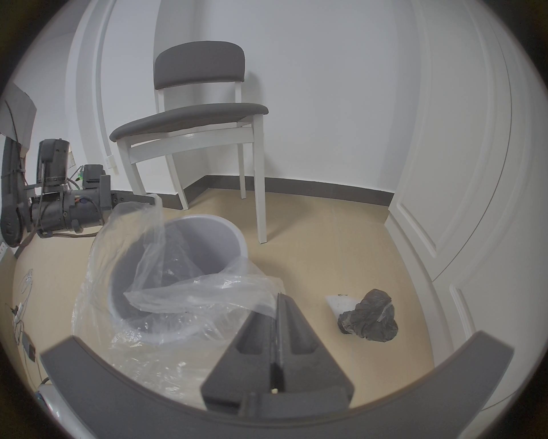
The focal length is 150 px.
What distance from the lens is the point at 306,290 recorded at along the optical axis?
391 millimetres

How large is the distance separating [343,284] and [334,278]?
3.3 centimetres

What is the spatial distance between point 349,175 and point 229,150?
2.276 feet

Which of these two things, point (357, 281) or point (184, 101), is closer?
point (357, 281)

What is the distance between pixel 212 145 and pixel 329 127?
1.942 feet

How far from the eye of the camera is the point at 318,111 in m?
0.59

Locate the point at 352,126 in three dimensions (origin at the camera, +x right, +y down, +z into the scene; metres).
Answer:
(0.383, -0.457, 0.597)

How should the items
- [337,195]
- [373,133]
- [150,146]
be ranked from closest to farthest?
[150,146] < [373,133] < [337,195]

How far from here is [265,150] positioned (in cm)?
75.7

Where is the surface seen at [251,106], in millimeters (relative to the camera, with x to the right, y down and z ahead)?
(-51, -254, 277)

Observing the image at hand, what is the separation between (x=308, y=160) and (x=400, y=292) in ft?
2.33

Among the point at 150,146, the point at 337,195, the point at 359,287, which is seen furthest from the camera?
the point at 337,195

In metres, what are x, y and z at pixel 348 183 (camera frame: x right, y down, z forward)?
(0.418, -0.210, 0.768)

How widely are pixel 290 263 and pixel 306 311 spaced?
16.3cm

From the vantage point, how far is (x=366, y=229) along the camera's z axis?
61.0 centimetres

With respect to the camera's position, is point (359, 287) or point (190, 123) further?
point (359, 287)

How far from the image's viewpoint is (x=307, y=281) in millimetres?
418

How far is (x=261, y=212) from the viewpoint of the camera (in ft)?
1.55

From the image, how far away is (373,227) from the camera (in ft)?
2.04

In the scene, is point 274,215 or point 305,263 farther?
point 274,215

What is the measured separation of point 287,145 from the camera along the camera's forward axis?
2.359 ft

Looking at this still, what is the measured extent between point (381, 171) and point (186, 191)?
1.09 metres

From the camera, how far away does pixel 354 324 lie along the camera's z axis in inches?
9.27
